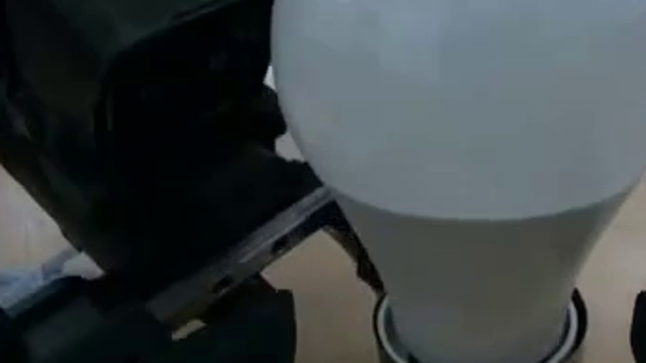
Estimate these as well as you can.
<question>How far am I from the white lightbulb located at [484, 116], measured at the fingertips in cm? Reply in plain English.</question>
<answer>About 4.9 centimetres from the white lightbulb located at [484, 116].</answer>
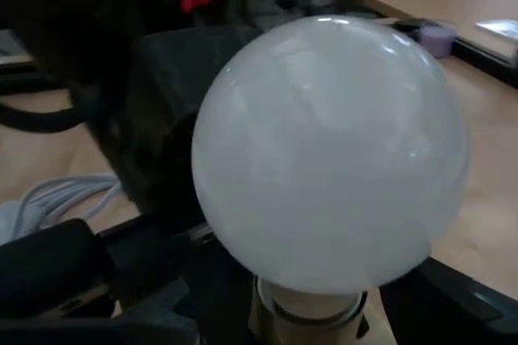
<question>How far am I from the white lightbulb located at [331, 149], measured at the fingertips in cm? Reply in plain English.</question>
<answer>About 5.2 centimetres from the white lightbulb located at [331, 149].</answer>
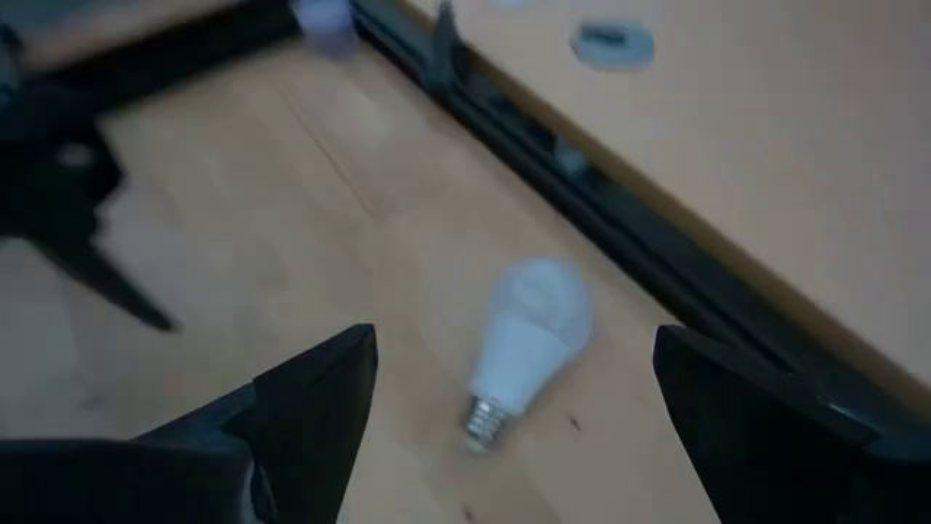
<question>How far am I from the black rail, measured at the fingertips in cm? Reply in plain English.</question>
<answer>About 21.5 centimetres from the black rail.</answer>
